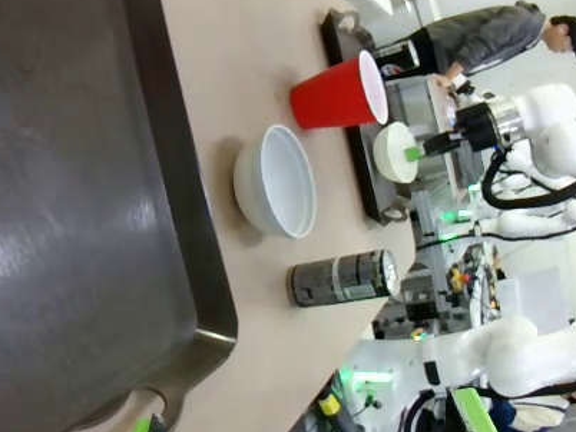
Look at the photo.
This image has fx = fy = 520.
please estimate depth for pixel x=251, y=129
Use a full sentence.
=> The photo places pixel x=251, y=129 at a depth of 54.3 centimetres.
What distance is there between pixel x=270, y=406 and pixel x=174, y=202? Use a full sentence.
=> Pixel x=174, y=202 lies at a distance from pixel x=270, y=406 of about 21.9 centimetres.
quick check: pixel x=366, y=279 or pixel x=404, y=358 closer to cam? Use a full sentence.
=> Between pixel x=366, y=279 and pixel x=404, y=358, the lens is nearest to pixel x=366, y=279.
